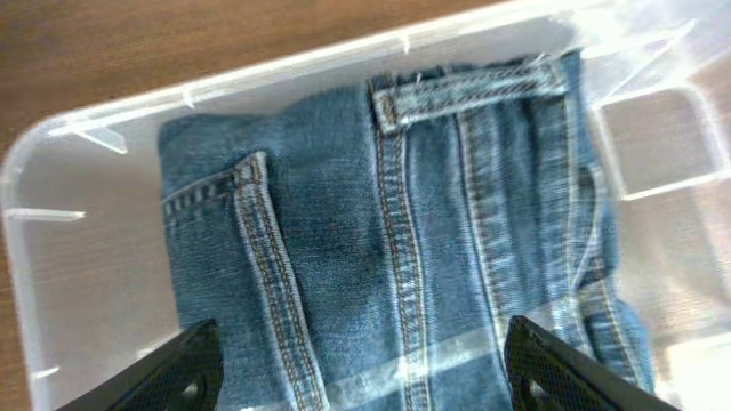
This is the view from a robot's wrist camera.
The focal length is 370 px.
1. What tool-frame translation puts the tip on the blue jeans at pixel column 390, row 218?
The displacement from the fingertips to the blue jeans in the end-effector frame is 0.4 in to the right, 0.1 in up and 2.4 in forward.
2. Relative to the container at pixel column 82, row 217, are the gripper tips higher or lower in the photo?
The gripper tips are lower in the photo.
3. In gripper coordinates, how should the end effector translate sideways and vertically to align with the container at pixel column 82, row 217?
Aligning the claw with the container at pixel column 82, row 217 in the gripper's own frame takes 8.3 in to the left and 2.2 in down.
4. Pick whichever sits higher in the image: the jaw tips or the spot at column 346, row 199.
In the image, the spot at column 346, row 199 appears higher than the jaw tips.
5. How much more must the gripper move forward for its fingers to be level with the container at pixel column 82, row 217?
The axial distance from the jaws to the container is 6.7 in.
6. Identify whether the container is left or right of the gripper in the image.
From the hand's current position, the container is to the left.
